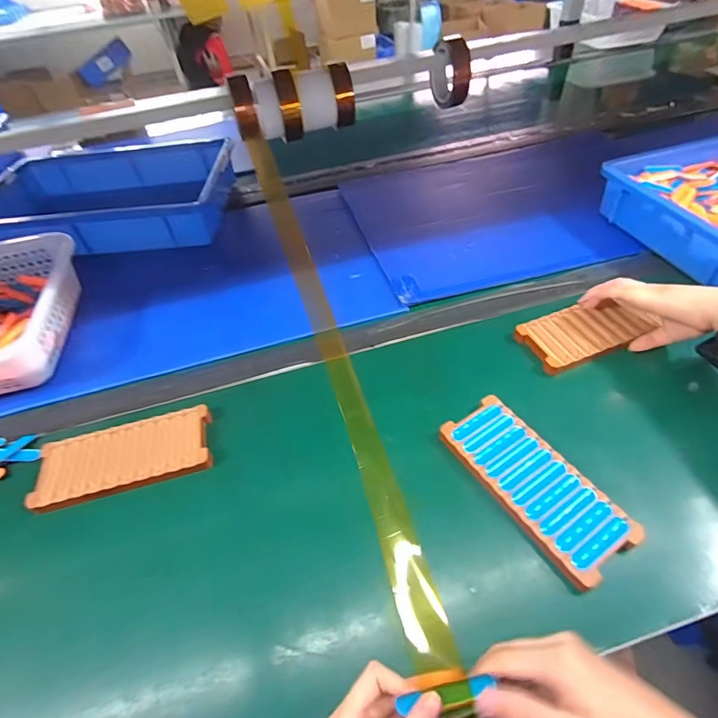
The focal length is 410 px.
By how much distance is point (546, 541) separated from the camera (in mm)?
343

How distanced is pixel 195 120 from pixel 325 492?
1.27 metres

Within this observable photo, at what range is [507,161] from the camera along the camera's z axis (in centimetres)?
78.4

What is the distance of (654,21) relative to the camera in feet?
4.27

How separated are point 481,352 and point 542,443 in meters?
0.14

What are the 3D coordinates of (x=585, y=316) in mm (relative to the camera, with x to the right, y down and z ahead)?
(279, -53, 510)

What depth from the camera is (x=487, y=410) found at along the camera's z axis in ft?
1.41

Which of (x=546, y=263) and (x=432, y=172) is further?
(x=432, y=172)

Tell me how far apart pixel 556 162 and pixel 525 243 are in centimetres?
25.2

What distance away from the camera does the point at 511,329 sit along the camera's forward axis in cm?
51.4

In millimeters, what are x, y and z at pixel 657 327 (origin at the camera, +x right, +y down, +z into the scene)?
(346, -36, 477)

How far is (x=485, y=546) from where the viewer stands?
1.162 ft

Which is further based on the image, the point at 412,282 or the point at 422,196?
the point at 422,196

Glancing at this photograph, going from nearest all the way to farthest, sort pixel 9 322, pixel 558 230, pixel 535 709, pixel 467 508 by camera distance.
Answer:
1. pixel 535 709
2. pixel 467 508
3. pixel 9 322
4. pixel 558 230

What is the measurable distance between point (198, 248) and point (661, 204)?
26.62 inches

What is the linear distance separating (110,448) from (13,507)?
0.326 feet

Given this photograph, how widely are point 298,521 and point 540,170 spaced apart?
2.386 feet

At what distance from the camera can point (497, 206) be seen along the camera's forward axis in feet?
2.27

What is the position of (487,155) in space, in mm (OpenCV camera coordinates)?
(256, -406, 825)

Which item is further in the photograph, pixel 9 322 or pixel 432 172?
pixel 432 172

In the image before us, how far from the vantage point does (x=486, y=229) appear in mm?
657

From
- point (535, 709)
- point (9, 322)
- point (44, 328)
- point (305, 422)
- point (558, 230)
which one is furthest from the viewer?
point (558, 230)

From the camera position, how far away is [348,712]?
9.70 inches
